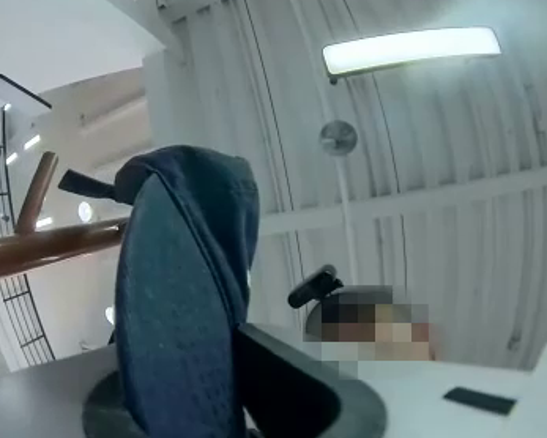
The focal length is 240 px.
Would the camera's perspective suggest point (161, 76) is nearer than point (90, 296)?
Yes

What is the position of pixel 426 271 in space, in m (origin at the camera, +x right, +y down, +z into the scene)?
(1.133, 0.389, 1.660)

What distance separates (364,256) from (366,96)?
43.85 inches

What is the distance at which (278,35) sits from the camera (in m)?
1.558

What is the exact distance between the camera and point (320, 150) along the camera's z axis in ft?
5.430

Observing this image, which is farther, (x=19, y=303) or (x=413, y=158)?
(x=19, y=303)

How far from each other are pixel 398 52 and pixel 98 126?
287.11 inches

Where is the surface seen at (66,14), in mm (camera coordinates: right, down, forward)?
(-1211, -1286, 816)

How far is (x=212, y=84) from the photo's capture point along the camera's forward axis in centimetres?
169.8

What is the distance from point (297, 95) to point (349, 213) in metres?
0.912

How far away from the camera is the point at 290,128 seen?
1664 millimetres

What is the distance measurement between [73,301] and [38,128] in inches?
210.14

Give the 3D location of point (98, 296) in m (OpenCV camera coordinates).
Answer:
(-4.909, 2.358, 5.512)

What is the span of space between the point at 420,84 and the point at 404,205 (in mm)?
866

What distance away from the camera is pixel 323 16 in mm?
1479

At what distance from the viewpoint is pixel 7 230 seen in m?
3.722

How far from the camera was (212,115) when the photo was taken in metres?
1.735

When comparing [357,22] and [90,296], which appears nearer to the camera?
[357,22]

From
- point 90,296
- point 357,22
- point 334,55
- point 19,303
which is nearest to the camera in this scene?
point 334,55

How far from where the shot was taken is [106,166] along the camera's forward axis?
18.060ft

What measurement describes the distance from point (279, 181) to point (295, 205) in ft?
0.677

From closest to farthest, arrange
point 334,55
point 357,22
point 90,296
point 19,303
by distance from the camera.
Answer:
point 334,55
point 357,22
point 19,303
point 90,296

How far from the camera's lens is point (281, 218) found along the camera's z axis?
63.70 inches
